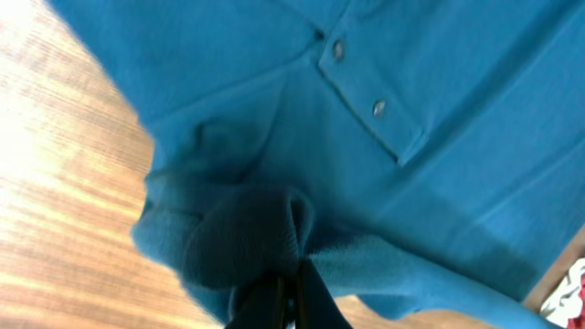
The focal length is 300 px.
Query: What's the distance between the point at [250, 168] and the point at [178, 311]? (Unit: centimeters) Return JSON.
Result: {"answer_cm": 12.7}
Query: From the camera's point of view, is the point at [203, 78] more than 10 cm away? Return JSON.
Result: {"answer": true}
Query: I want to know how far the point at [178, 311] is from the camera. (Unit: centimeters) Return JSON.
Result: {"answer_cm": 22.5}
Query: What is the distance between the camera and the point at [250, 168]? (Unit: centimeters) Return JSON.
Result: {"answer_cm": 20.1}
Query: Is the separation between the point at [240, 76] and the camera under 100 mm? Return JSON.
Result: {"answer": false}
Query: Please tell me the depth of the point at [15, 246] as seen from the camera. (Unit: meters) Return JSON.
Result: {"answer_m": 0.164}
